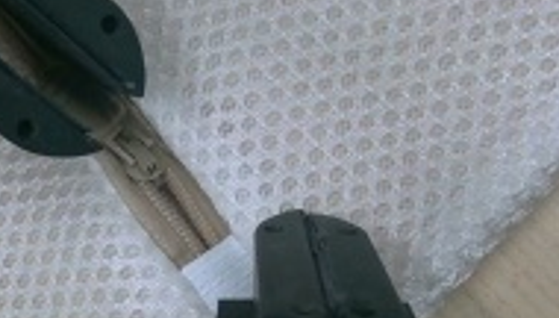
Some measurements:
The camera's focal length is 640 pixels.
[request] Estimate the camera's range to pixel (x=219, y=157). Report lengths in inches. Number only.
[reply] 5
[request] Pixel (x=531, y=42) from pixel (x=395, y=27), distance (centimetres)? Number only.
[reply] 2
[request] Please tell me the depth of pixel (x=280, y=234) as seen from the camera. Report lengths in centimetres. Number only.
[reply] 9
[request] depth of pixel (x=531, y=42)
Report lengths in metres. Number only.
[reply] 0.11
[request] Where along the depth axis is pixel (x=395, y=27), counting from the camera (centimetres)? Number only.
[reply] 12
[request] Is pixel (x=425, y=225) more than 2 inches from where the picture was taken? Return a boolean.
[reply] True
